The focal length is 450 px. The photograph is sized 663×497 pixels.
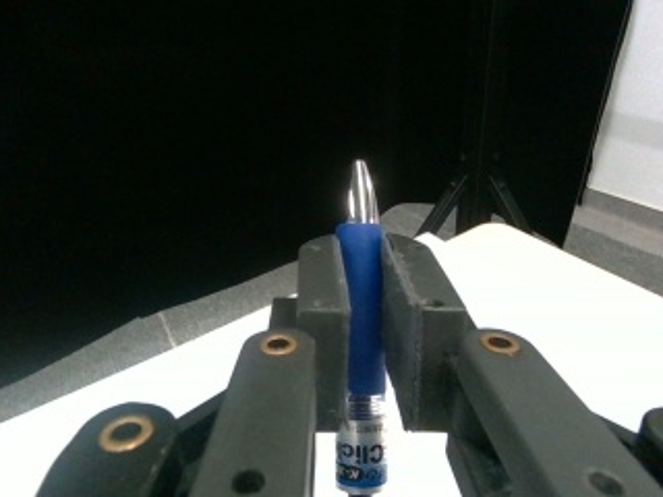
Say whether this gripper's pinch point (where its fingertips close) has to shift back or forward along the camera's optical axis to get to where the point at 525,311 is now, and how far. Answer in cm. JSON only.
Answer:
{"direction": "forward", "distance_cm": 24.2}

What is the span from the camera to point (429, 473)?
10.02 inches

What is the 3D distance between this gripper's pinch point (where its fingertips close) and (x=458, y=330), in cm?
3.9

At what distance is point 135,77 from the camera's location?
0.71m

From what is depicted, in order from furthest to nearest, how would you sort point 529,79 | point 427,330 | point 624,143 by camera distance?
point 624,143
point 529,79
point 427,330

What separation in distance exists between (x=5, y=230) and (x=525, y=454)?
2.714ft

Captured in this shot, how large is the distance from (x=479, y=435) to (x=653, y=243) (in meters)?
1.76

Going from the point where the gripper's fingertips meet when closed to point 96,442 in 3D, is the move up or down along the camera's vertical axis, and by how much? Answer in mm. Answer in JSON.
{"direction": "down", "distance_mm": 18}

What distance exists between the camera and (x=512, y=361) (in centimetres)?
6.6

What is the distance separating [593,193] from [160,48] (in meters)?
1.54

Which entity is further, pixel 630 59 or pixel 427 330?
pixel 630 59

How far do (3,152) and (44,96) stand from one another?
10.2 centimetres

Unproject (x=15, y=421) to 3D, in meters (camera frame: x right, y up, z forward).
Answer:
(-0.222, -0.122, 0.309)

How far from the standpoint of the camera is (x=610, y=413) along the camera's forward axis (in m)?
0.28

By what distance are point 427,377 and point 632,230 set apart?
178.9 centimetres

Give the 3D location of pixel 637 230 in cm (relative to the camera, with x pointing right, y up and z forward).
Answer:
(103.6, 6.0, 154.3)

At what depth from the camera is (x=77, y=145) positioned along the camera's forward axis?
0.70 meters

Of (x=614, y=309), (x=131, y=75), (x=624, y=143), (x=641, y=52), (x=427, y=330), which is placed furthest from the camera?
(x=624, y=143)

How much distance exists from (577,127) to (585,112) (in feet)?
0.13

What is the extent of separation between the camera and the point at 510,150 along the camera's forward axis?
1.25 m

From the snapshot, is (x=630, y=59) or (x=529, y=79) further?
(x=630, y=59)

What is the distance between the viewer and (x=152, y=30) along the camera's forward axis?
691 millimetres

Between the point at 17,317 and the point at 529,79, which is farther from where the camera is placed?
the point at 529,79

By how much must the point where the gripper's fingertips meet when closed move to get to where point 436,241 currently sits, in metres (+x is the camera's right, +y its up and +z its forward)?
(0.097, 0.014, 0.336)

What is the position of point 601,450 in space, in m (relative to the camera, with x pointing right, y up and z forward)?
(0.030, -0.022, 0.051)

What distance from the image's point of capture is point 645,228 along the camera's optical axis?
1532 mm

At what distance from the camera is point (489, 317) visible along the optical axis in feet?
1.16
